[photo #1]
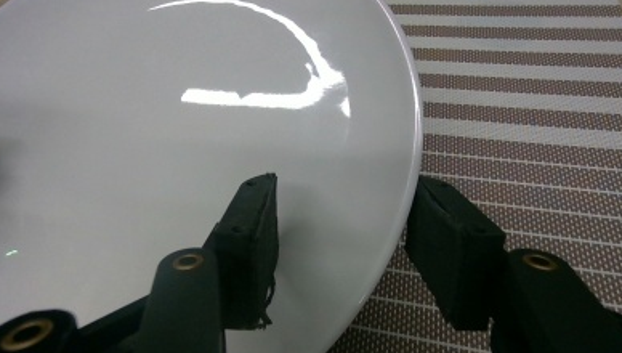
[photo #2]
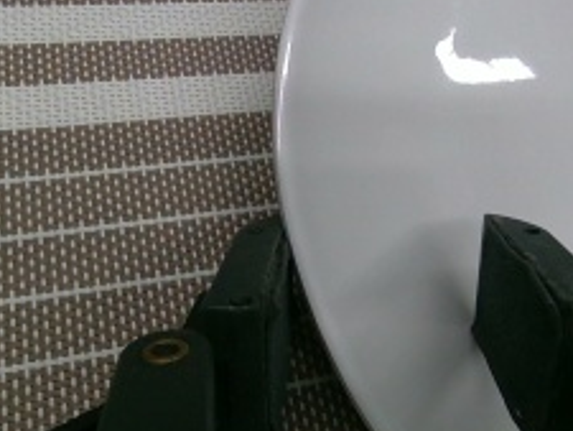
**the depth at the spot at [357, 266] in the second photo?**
Estimated at 9.6cm.

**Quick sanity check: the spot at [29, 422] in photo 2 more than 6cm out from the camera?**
yes

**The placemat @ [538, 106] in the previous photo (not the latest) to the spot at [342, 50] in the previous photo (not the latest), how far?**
Somewhere around 12.5cm.

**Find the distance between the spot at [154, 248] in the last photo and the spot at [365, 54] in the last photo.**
~5.9cm

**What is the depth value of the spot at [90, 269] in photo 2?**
11.3cm, roughly.

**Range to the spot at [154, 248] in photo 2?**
11.6cm.

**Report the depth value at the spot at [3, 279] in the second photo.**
About 11.0cm from the camera.

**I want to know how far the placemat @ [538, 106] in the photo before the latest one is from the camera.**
It's about 18.4cm away.

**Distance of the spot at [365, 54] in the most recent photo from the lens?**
About 11.2cm from the camera.

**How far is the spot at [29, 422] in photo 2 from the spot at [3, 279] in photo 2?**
~2.7cm

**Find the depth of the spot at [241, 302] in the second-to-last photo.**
The camera is 7.2cm from the spot at [241, 302] in the second-to-last photo.

